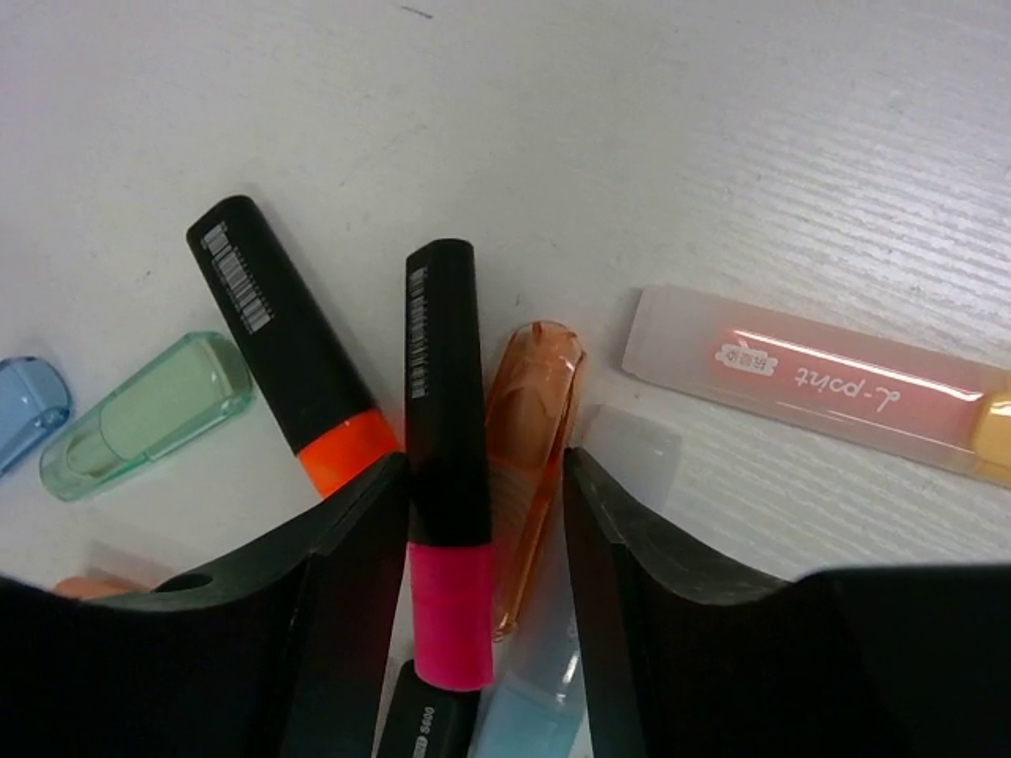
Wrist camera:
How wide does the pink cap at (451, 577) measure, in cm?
It measures about 1.8 centimetres.
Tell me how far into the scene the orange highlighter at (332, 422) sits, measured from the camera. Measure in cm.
Looks like 16.7 centimetres.
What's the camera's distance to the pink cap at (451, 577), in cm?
14.3 centimetres or so.
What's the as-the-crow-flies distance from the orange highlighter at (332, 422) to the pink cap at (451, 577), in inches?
roughly 2.1 inches
